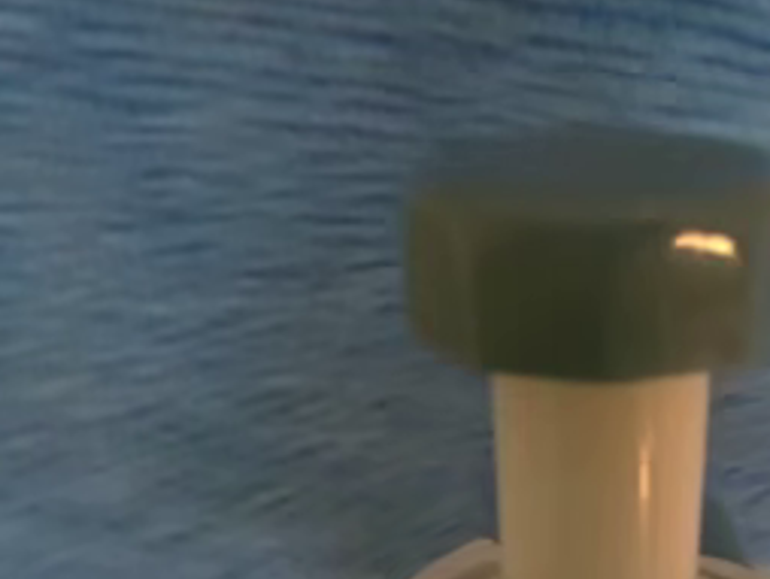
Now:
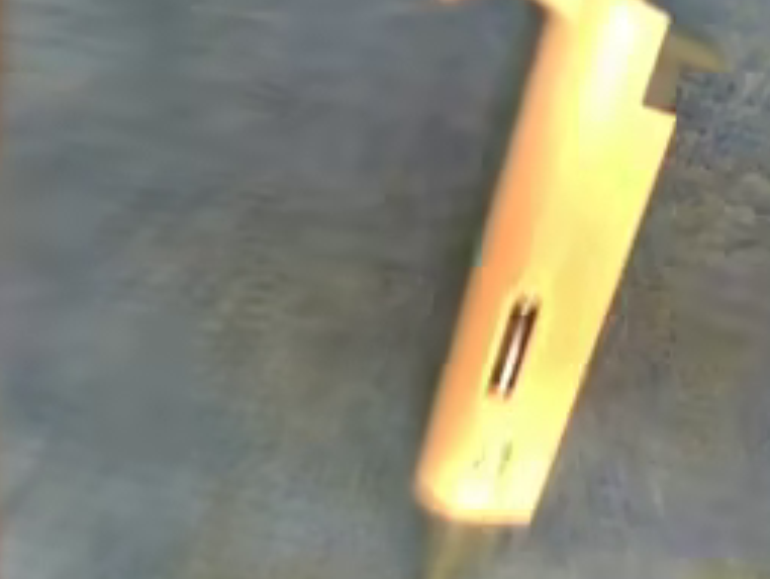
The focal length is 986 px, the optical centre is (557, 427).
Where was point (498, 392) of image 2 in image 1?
out of view
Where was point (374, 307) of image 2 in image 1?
out of view
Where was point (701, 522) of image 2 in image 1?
out of view
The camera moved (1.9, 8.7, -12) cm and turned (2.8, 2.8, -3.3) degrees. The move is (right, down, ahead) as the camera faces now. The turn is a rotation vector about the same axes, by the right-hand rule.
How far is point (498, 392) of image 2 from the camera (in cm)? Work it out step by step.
In image 1: out of view, so can't triangulate
Depth by eye ≈ 23.4 cm
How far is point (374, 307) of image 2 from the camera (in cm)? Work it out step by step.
In image 1: out of view, so can't triangulate
Depth by eye ≈ 25.2 cm
